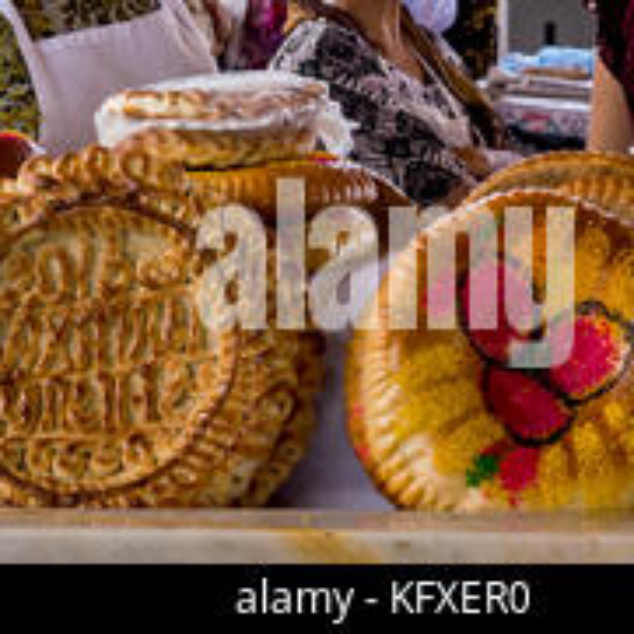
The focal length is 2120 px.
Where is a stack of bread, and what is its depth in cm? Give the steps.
Location: (250, 141)
Edges: (106, 103), (408, 201)
Size in the image = √((408 − 106)² + (201 − 103)²) = 318 px
Physical size ≈ 25.7 cm
Depth = focal length × physical size ÷ size in the image = 2120 × 25.7 ÷ 318 = 171.3 cm
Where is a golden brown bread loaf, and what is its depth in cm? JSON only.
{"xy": [85, 352], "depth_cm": 159.2}
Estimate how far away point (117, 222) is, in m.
1.595
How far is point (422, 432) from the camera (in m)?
1.529
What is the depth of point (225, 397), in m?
1.565
